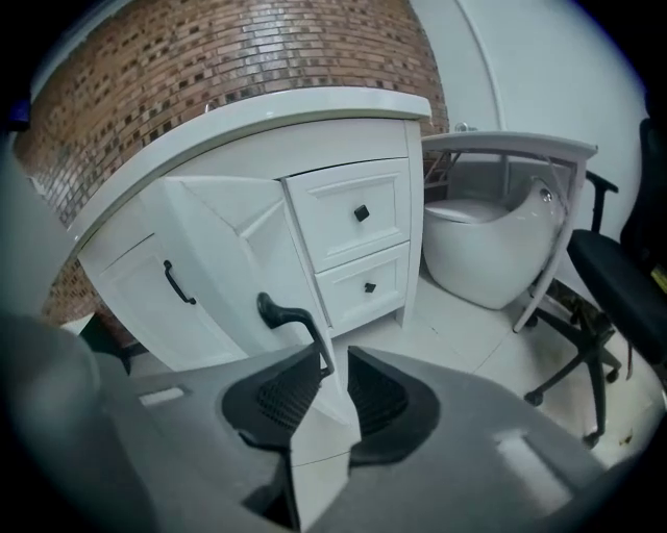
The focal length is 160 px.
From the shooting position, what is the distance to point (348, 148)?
0.275 metres

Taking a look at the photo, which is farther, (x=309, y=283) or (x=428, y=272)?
(x=428, y=272)

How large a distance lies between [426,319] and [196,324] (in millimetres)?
897

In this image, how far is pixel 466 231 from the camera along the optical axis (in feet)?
1.734

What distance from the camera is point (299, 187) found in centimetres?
28.5

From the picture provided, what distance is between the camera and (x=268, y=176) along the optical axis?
10.06 inches

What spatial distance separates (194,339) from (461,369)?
0.935 m

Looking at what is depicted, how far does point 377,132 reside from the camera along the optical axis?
27.3cm

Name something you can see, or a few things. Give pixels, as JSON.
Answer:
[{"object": "white cabinet door", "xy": [224, 251]}, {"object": "red-brown brick wall", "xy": [210, 74]}]

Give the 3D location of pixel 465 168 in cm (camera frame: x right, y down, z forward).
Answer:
(85.8, -65.3, 75.7)

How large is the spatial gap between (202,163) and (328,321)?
50.2cm

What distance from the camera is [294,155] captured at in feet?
0.829

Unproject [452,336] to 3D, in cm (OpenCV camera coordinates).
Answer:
(52.1, 30.8, 56.8)

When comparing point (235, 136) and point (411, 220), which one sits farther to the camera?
point (411, 220)

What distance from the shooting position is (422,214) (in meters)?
0.413

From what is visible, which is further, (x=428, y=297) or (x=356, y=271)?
(x=428, y=297)

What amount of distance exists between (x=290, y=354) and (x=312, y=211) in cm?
28.8

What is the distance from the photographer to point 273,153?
0.239m
